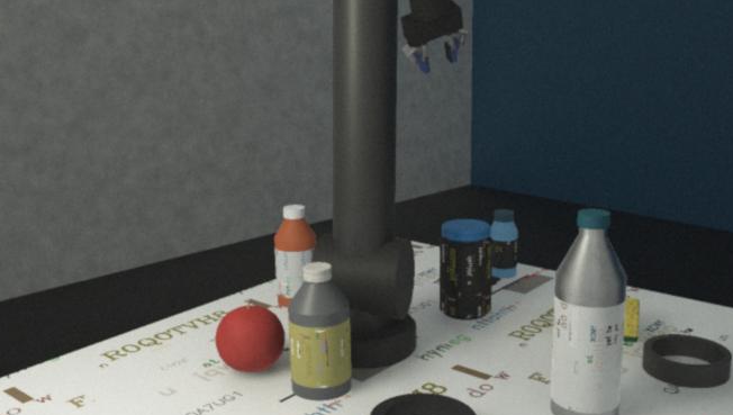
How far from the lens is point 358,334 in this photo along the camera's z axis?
0.958m

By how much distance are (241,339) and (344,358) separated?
12.2cm

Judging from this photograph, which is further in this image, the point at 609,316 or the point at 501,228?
the point at 501,228

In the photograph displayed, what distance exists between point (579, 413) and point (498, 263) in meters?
0.453

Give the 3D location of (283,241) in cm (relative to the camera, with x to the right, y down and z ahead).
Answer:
(-11.5, 4.7, 112.3)

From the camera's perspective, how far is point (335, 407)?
2.812 ft

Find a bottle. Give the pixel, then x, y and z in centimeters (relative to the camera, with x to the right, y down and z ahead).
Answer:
(588, 327), at (21.3, 11.6, 78.6)

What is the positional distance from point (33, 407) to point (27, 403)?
0.015 metres

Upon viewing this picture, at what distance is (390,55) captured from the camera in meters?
0.923

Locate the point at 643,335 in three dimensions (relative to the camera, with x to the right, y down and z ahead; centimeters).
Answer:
(34.7, 16.1, 102.8)

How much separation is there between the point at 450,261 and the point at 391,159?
0.650 feet

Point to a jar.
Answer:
[465, 269]

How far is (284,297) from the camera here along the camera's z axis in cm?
114.3

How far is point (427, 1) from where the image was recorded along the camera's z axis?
1220 mm

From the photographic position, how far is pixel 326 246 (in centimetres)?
96.3

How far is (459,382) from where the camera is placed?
909mm

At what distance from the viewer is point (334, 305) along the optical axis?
859 millimetres
